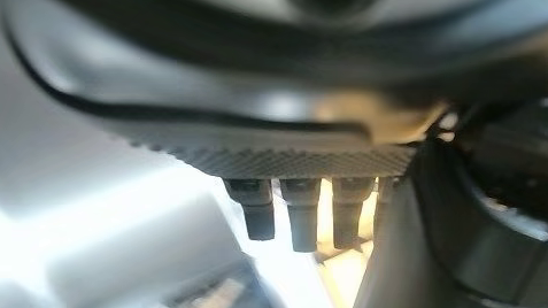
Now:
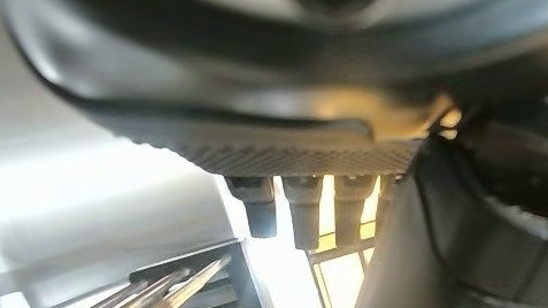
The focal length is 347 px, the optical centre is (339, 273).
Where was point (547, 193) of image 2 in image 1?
on the gripper
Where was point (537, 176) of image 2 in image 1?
on the gripper
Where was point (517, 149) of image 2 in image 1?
on the gripper
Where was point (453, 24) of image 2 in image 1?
on the gripper
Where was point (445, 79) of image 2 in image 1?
on the gripper
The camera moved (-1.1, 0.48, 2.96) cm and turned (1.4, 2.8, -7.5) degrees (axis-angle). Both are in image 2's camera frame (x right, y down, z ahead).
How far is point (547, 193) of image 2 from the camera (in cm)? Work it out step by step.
In image 1: it moves with the camera, so can't triangulate
Depth ≈ 5.8 cm
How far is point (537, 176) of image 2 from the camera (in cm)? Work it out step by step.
In image 1: it moves with the camera, so can't triangulate
Depth ≈ 5.7 cm
